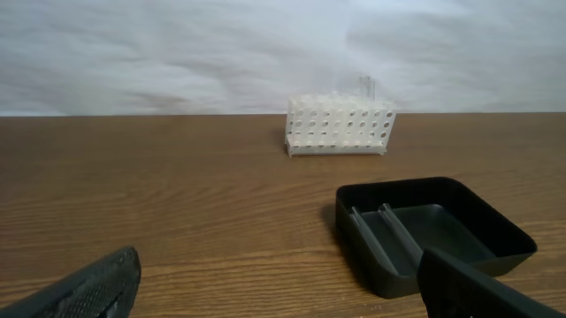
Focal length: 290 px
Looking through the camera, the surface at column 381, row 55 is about 63 cm away.
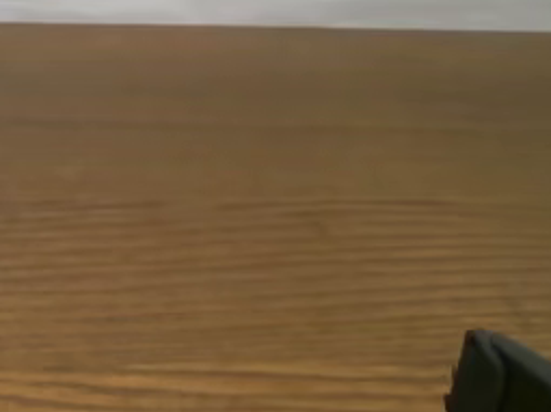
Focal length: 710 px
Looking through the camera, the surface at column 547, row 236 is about 46 cm away.
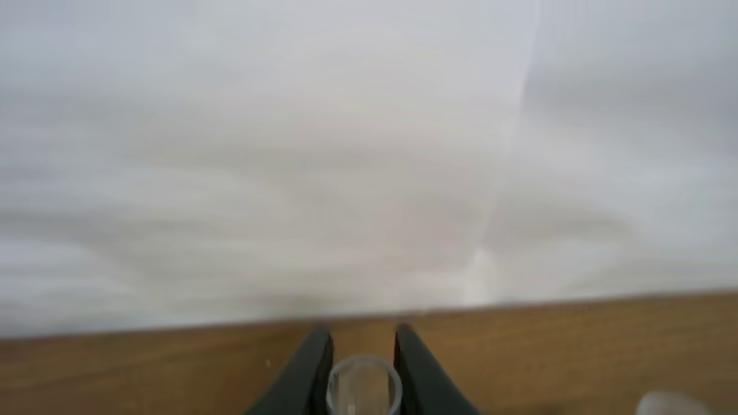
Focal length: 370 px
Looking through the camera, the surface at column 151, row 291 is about 27 cm away.
